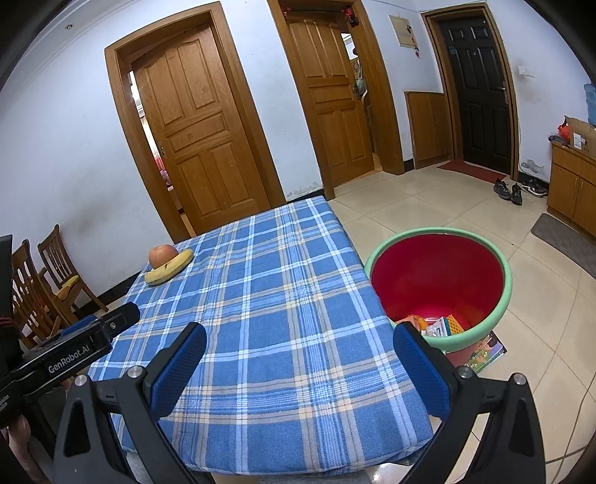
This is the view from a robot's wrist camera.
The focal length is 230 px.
The z-distance from the camera to the spot at 285,303 is thirty-one centimetres.
The z-distance from the camera to the flat printed packet at 484,352 is thirty-seven centimetres.
The z-distance from the camera to the spot at 377,376 is nineteen centimetres.
The z-distance from the camera to the spot at 446,158 is two hundred twenty-three centimetres.
The z-distance from the camera to the spot at 270,115 is one hundred forty-eight centimetres.
The z-distance from the camera to the spot at 231,146 is one hundred seventy centimetres.
